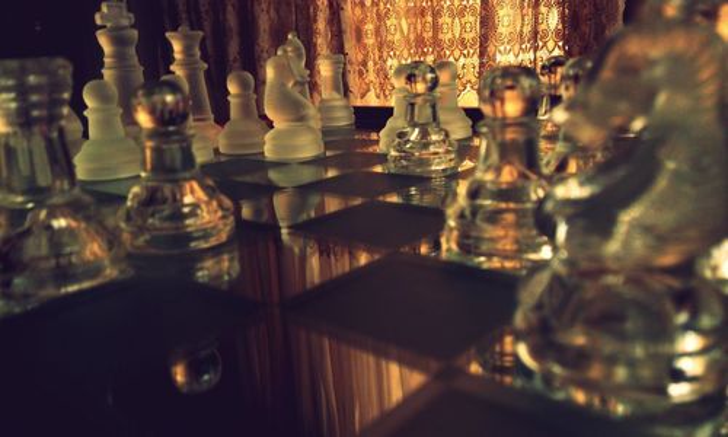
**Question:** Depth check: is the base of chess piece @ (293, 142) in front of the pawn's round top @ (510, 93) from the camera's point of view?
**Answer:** Nope.

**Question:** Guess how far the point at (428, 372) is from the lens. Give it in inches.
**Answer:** 7.3 inches or so.

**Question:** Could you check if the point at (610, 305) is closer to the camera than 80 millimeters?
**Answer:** Nope.

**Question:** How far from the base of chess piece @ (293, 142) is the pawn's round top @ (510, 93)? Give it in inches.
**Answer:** I'd say 6.1 inches.

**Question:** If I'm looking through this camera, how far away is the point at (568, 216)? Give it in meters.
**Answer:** It's about 0.192 meters away.

